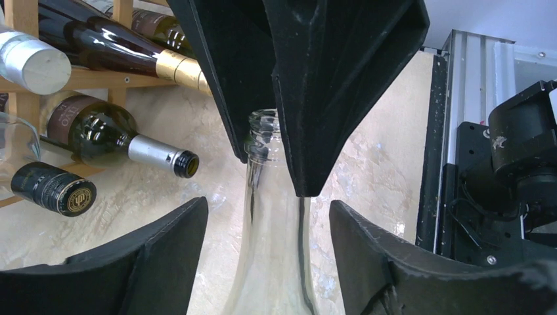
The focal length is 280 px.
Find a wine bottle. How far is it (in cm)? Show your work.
Pixel: (87, 126)
Endpoints: (108, 167), (127, 112)
Size in pixels = sqrt((127 - 108)^2 + (167 - 112)^2) = 58 px
Actual size: about 6.4 cm
Depth = focal length * actual size / size in pixels = 280 * 6.4 / 58 = 30.9 cm
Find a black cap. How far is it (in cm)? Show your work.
Pixel: (186, 163)
Endpoints: (176, 175), (196, 155)
Size in pixels = sqrt((196 - 176)^2 + (175 - 155)^2) = 28 px
Actual size: about 2.8 cm
Depth = focal length * actual size / size in pixels = 280 * 2.8 / 28 = 28.0 cm
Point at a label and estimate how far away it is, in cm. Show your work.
Pixel: (72, 105)
Endpoints: (52, 138), (84, 95)
Size in pixels = sqrt((84 - 52)^2 + (138 - 95)^2) = 54 px
Actual size: about 5.5 cm
Depth = focal length * actual size / size in pixels = 280 * 5.5 / 54 = 28.5 cm
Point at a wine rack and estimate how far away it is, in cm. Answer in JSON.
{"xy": [23, 98], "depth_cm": 25.1}
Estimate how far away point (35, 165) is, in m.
0.208
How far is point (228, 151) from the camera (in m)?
0.392
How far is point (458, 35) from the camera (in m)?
0.482
